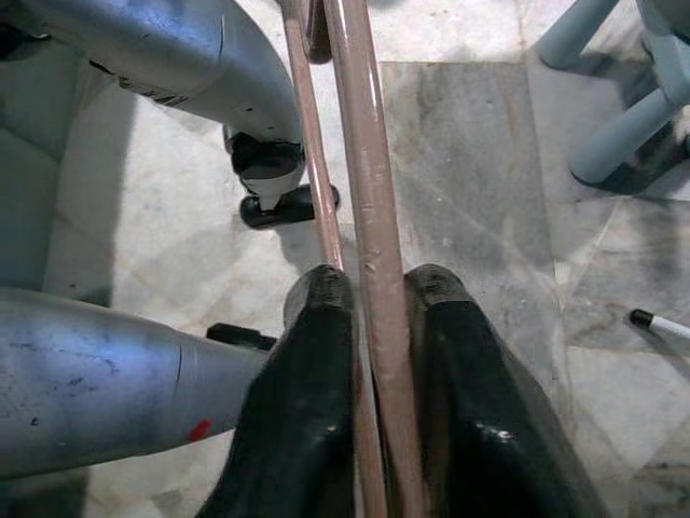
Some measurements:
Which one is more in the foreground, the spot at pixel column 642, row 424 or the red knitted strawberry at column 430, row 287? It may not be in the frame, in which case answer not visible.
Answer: not visible
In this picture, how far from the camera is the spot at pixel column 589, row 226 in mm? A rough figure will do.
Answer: 858mm
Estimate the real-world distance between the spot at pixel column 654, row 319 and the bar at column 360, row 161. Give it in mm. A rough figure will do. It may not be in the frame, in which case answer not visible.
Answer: 911mm
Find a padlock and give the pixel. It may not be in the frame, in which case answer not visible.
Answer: not visible
